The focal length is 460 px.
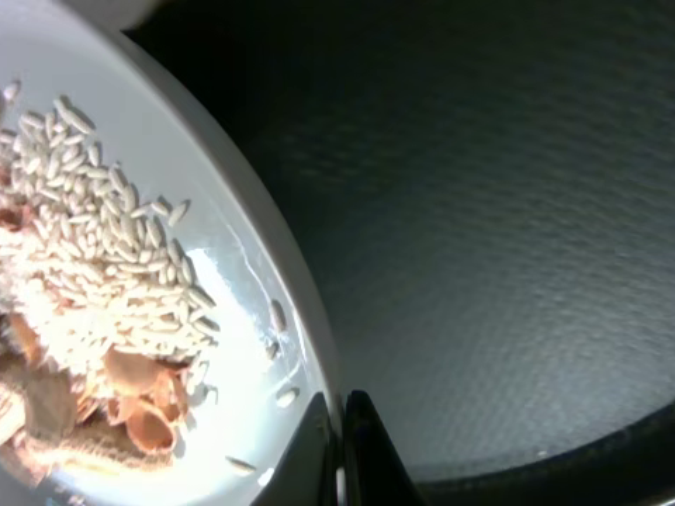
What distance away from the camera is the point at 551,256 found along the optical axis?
154mm

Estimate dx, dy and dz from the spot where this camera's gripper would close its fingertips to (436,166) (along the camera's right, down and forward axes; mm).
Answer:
(32, -62, 54)

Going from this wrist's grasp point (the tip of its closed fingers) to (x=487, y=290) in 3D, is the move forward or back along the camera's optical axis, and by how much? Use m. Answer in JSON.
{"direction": "forward", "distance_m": 0.068}

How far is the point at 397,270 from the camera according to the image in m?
0.167

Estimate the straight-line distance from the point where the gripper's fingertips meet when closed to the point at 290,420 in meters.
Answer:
0.031

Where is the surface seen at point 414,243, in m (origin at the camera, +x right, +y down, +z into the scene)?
(0.027, -0.003, 0.162)

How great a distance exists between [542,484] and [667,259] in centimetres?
10.8

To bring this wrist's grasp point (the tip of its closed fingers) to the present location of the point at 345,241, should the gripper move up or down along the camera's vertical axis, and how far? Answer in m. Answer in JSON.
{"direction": "up", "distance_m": 0.038}

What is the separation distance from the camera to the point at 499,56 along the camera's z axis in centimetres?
13.2

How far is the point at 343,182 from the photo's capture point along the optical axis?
0.157 m

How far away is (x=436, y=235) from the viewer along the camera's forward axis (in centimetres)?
15.9

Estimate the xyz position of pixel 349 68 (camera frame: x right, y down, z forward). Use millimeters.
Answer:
(4, -58, 142)

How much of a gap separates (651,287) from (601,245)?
24mm

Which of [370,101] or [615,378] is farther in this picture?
[615,378]

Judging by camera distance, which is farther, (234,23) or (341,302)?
(341,302)

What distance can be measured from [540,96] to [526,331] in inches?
3.26

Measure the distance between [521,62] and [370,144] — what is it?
0.166ft

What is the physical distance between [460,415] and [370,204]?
3.89 inches

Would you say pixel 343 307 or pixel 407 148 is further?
pixel 343 307

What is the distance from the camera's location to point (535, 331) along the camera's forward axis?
0.546 feet

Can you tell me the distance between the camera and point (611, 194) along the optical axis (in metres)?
0.142

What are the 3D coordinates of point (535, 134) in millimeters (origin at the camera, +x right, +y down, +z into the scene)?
(61, -37, 139)

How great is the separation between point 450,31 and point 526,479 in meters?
0.181

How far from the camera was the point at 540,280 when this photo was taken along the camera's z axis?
0.158 metres

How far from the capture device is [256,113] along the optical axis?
6.05 inches
